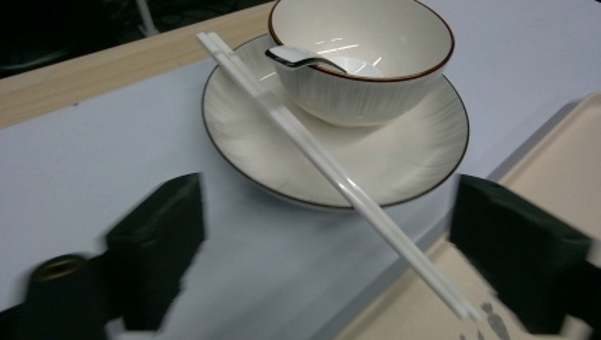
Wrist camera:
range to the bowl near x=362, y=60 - 0.232 metres.
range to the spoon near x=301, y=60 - 0.139 metres.
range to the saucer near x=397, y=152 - 0.215 metres.
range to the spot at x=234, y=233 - 0.184 metres.
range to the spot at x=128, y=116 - 0.231 metres.
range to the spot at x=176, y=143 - 0.219 metres.
